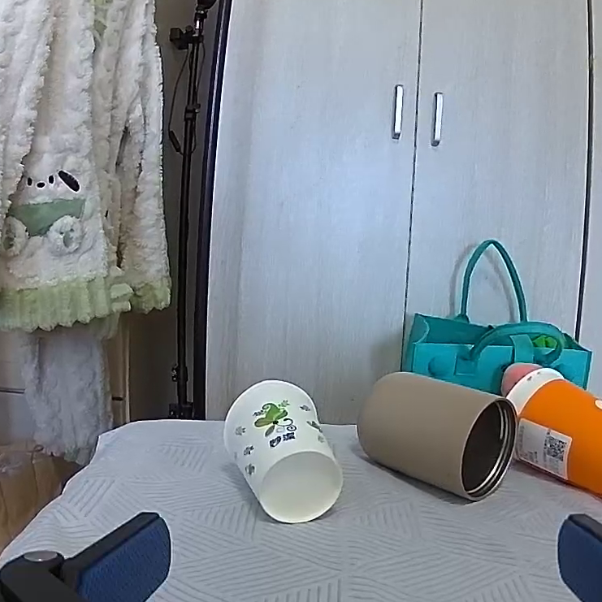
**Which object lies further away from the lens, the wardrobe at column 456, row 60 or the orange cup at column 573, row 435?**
wardrobe

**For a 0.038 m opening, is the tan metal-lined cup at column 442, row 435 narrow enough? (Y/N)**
N.

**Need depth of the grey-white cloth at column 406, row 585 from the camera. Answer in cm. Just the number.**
30.0

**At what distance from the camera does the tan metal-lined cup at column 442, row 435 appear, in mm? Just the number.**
406

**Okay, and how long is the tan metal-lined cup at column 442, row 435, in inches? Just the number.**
4.7

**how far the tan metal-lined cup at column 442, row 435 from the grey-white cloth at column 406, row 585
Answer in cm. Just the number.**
13.0

